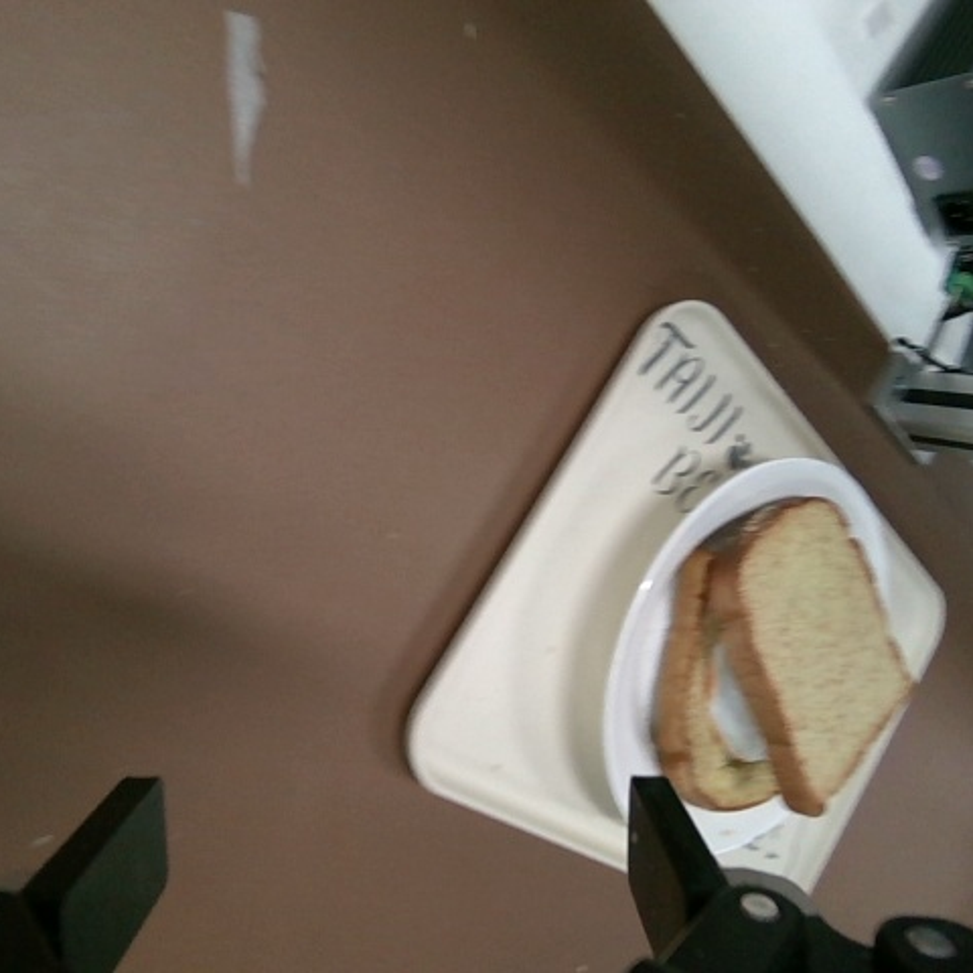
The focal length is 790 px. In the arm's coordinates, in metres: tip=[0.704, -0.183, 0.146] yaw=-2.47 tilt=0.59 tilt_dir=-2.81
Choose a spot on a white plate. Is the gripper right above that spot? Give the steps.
White plate: pixel (773, 481)
Going straight down, the gripper lands at: (195, 570)
Error right in the image ~ 0.280 m
Error up in the image ~ 0.001 m
Image right, in the arm's axes = (cos(yaw), sin(yaw)) = (cos(-2.47), sin(-2.47)) = (-0.783, -0.622)
Image up, in the arm's axes = (-sin(yaw), cos(yaw)) = (0.622, -0.783)
Move = error right * image right + error up * image up = 0.280 * (-0.783, -0.622) + 0.001 * (0.622, -0.783) = (-0.219, -0.175) m
Target = tip + move = (0.704, -0.183) + (-0.219, -0.175) = (0.485, -0.358) m
Length of the move = sqrt((-0.219)**2 + (-0.175)**2) = 0.280 m
Lined up (within 0.02 m)? 0.280 >= 0.02, so no
